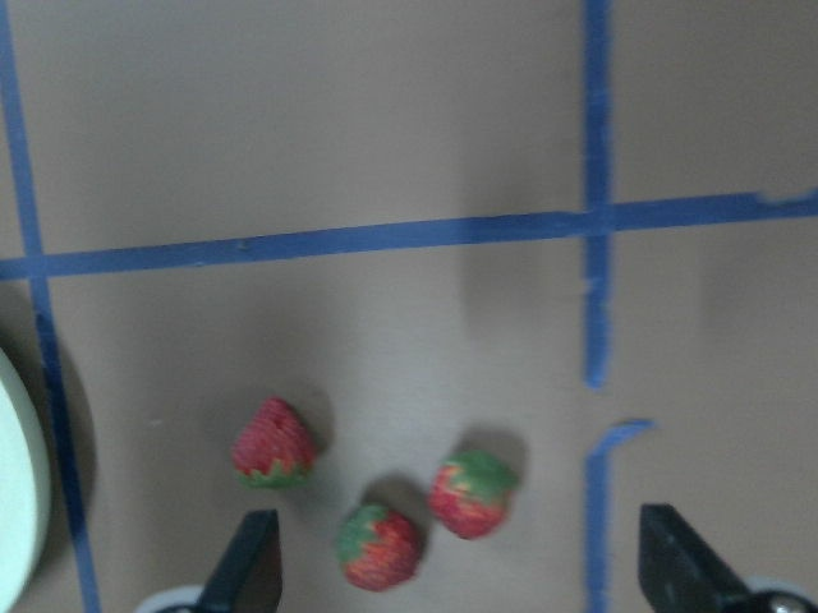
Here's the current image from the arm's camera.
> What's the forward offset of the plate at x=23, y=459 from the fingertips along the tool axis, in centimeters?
10.7
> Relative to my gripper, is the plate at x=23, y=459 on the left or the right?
left
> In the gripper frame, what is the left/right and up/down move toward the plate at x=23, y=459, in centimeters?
left 19.1; down 2.3
